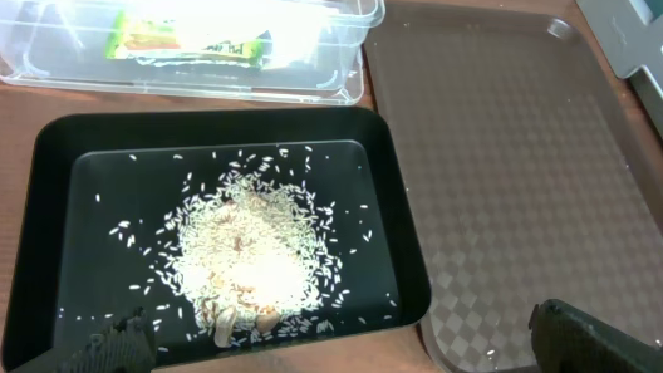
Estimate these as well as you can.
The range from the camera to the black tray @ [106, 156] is 0.331 meters.
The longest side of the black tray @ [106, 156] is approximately 0.271 meters.
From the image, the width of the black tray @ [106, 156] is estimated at 0.187 meters.
